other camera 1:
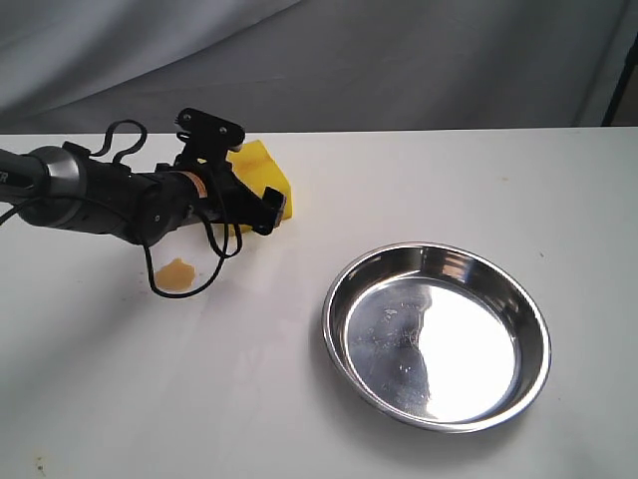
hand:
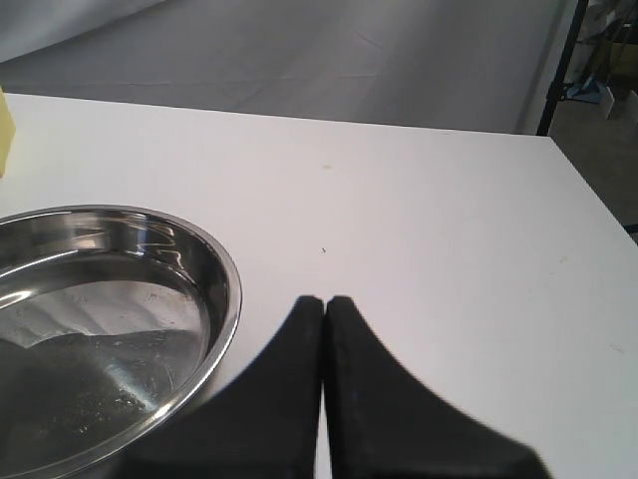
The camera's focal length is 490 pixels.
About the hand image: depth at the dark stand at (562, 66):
101 centimeters
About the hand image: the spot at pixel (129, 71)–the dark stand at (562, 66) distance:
91 centimeters
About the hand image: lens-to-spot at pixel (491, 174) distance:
58 centimeters
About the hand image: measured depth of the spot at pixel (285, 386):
8 centimeters
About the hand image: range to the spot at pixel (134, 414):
28 centimeters
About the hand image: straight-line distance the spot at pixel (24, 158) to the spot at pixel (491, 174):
52 centimeters
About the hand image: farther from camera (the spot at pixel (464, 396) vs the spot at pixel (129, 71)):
The spot at pixel (129, 71)
